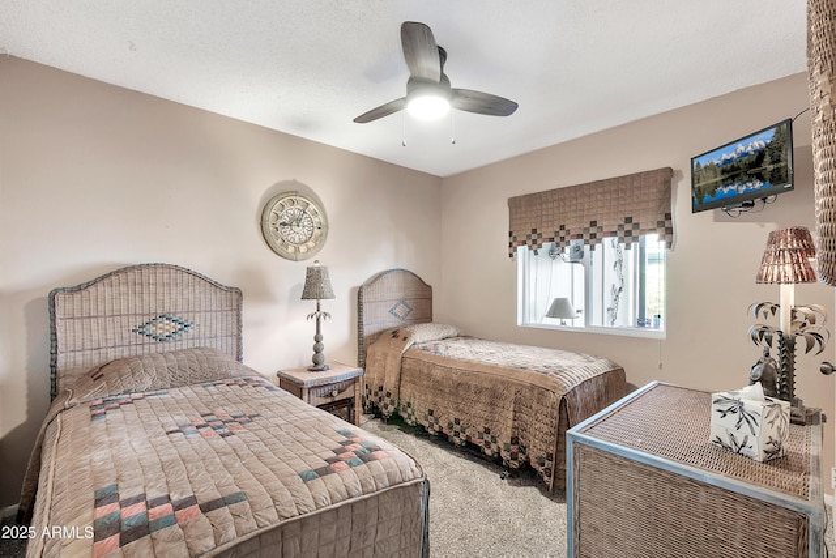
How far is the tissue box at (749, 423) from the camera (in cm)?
114.4
